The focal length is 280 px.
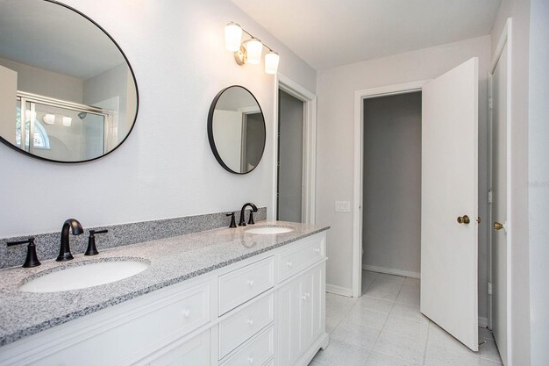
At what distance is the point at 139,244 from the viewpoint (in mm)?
1359

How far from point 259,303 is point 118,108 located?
3.67 feet

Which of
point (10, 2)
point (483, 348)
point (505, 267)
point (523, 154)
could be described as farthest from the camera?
point (483, 348)

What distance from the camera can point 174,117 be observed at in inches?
62.4

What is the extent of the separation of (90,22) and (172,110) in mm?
505

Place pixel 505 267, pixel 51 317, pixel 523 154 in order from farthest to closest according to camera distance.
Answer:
pixel 505 267 → pixel 523 154 → pixel 51 317

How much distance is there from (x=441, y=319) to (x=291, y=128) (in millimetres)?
2372

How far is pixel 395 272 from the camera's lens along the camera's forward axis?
12.1ft

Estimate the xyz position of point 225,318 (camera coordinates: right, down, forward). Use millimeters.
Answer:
(-194, 539, 1128)

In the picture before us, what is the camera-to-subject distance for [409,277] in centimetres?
357

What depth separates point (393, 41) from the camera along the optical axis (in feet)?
8.34

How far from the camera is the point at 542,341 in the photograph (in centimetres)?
115

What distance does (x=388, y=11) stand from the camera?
210cm

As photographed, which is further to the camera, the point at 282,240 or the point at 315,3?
the point at 315,3

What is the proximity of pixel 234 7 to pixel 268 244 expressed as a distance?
1705 mm

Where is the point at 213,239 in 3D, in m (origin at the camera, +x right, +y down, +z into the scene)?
(-0.33, 0.30, 1.51)

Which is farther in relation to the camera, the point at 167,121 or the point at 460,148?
the point at 460,148

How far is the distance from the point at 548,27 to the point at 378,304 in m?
2.44

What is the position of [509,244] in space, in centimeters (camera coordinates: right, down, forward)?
(134, 35, 160)

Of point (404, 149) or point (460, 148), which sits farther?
point (404, 149)

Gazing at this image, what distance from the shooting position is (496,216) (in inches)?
81.4

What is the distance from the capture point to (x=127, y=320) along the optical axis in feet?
2.61

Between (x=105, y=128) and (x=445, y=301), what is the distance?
2606 mm
